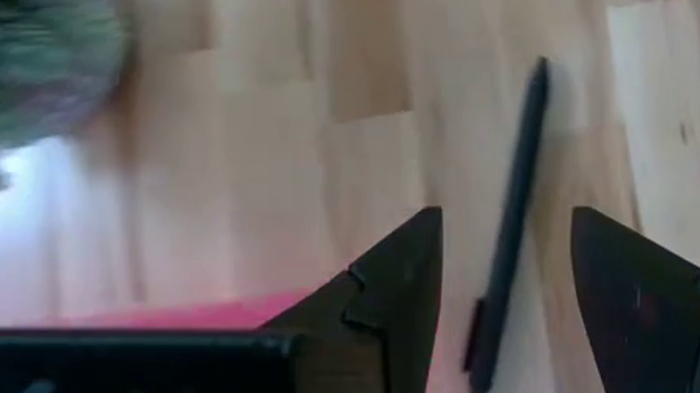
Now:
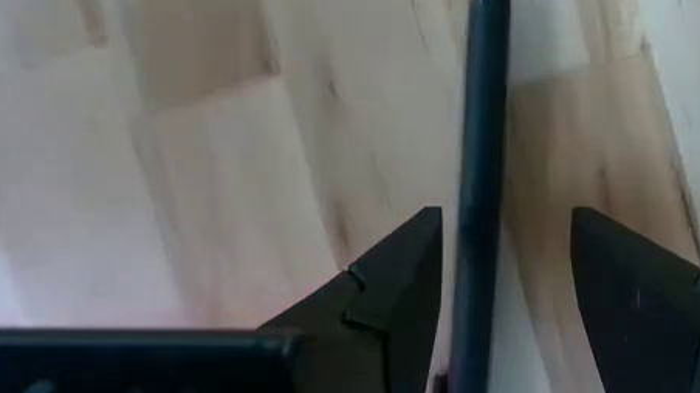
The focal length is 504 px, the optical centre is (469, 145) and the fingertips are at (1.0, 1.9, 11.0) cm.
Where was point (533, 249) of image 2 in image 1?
[545, 240]
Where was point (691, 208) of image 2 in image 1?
[640, 227]
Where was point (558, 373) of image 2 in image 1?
[552, 322]
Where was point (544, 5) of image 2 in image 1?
[567, 90]
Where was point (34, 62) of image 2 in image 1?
[266, 85]
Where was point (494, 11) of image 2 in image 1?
[540, 90]
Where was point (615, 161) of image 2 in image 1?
[599, 193]
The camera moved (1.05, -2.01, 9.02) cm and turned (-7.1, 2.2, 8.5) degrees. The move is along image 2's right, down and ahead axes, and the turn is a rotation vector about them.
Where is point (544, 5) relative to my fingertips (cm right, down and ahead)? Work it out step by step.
In image 1: (567, 90)
Lens distortion: small
With the camera's turn undone = (567, 90) rotated by (7.1, -2.2, -8.5) degrees = (535, 14)
Disparity in x = 535 - 544 = -9 px, too small to triangulate
Depth by eye ≈ 12.1 cm
Right of the camera = (x - centre x) × depth / focal length = (544 - 469) × 12.1 / 504 = 1.8 cm
Down from the camera = (y - centre y) × depth / focal length = (5 - 145) × 12.1 / 504 = -3.4 cm
Offset = (right, down, depth) - fingertips = (1.8, -3.4, 12.1) - (1.0, 1.9, 11.0) = (0.8, -5.3, 1.1) cm
Between the fingers? no
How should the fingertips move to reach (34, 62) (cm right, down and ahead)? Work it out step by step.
In image 1: (266, 85)
Lens distortion: small
With the camera's turn undone = (266, 85) rotated by (7.1, -2.2, -8.5) degrees = (227, 53)
Disparity in x = 227 - 34 = 193 px
Pixels from centre = 227 - 469 = -242 px
Depth = (focal length × move right - pixels from centre × move ahead) / disparity = (504 × 1.05 - (-242) × 9.02) / 193 = (529.2 - (-2182.84)) / 193 = 2712.04 / 193 = 14.1 cm
Right of the camera ≈ -12.4 cm
Down from the camera ≈ -2.3 cm
Offset = (right, down, depth) - fingertips = (-12.4, -2.3, 14.1) - (1.0, 1.9, 11.0) = (-13.4, -4.2, 3.1) cm
Between the fingers? no
